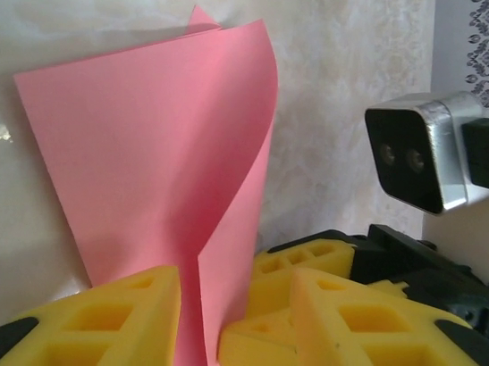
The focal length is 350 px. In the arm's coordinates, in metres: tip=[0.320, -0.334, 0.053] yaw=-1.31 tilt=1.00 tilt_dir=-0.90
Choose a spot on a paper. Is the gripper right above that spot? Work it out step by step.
Paper: pixel (152, 133)
Going straight down, the gripper lands at: (149, 254)
Gap right in the image ≈ 0.002 m
Gap up in the image ≈ 0.039 m
Image right, in the arm's axes = (cos(yaw), sin(yaw)) = (cos(-1.31), sin(-1.31)) = (0.258, -0.966)
Image up, in the arm's axes = (-sin(yaw), cos(yaw)) = (0.966, 0.258)
Move = gap right * image right + gap up * image up = 0.002 * (0.258, -0.966) + 0.039 * (0.966, 0.258) = (0.038, 0.008) m
Goal = tip + move = (0.320, -0.334) + (0.038, 0.008) = (0.358, -0.326) m
Length of the move = sqrt(0.038^2 + 0.008^2) = 0.039 m
Lined up (within 0.02 m)? 0.039 >= 0.02, so no
